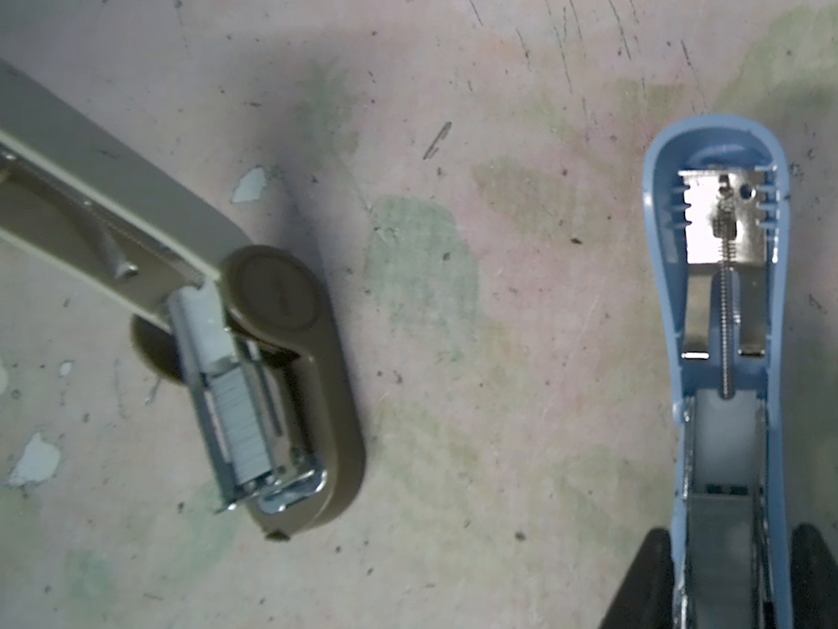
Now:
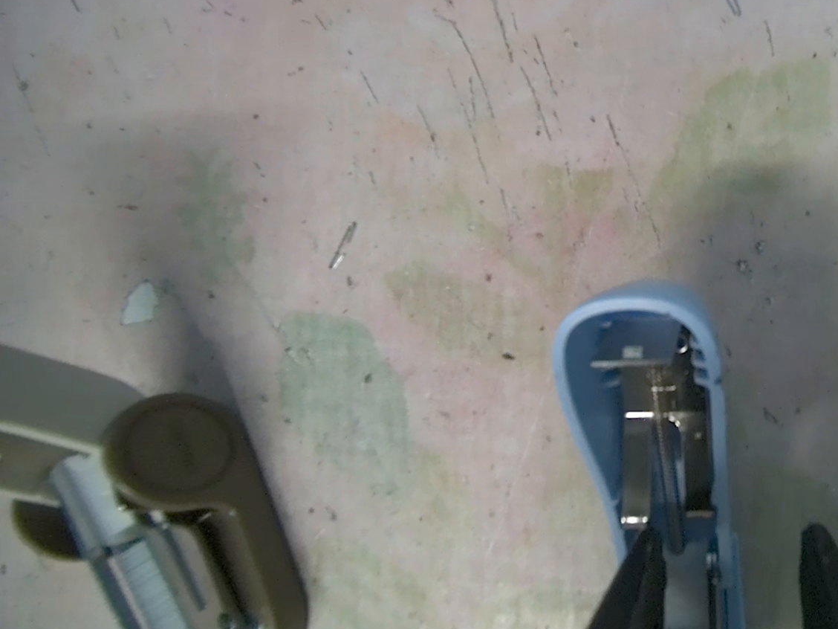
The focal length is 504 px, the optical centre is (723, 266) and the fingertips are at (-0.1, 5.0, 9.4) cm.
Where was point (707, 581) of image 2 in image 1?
[755, 421]
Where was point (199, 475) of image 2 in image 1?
[291, 319]
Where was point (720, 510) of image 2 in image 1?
[773, 355]
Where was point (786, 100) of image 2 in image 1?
out of view
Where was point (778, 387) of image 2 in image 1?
[823, 277]
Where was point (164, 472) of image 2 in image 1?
[265, 307]
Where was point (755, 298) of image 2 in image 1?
[805, 197]
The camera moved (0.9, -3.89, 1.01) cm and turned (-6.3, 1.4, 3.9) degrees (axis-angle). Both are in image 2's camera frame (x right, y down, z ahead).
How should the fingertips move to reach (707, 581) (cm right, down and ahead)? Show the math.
Match in image 1: (755, 421)
Lens distortion: small
Without the rotation = (755, 421) rotated by (6.3, -1.4, -3.9) degrees = (750, 360)
Shift in y = 360 - 581 = -221 px
Pixels from centre = 360 - 266 = 94 px
Depth = (focal length × move down - pixels from centre × move ahead) / shift = (504 × (-3.89) - 94 × 1.01) / (-221) = (-1960.56 - 94.94) / (-221) = -2055.5 / (-221) = 9.3 cm
Right of the camera ≈ -0.3 cm
Down from the camera ≈ 5.4 cm
Offset = (right, down, depth) - fingertips = (-0.3, 5.4, 9.3) - (-0.1, 5.0, 9.4) = (-0.2, 0.4, -0.1) cm
Is that point where the fingertips would close? yes
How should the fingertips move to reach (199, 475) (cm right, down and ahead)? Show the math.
Match in image 1: (291, 319)
Lens distortion: small
Without the rotation = (291, 319) rotated by (6.3, -1.4, -3.9) degrees = (276, 294)
Shift in y = 294 - 475 = -181 px
Pixels from centre = 294 - 266 = 28 px
Depth = (focal length × move down - pixels from centre × move ahead) / shift = (504 × (-3.89) - 28 × 1.01) / (-181) = (-1960.56 - 28.28) / (-181) = -1988.84 / (-181) = 11.0 cm
Right of the camera ≈ -11.5 cm
Down from the camera ≈ 4.3 cm
Offset = (right, down, depth) - fingertips = (-11.5, 4.3, 11.0) - (-0.1, 5.0, 9.4) = (-11.4, -0.7, 1.6) cm
Is that point where the fingertips would close? no
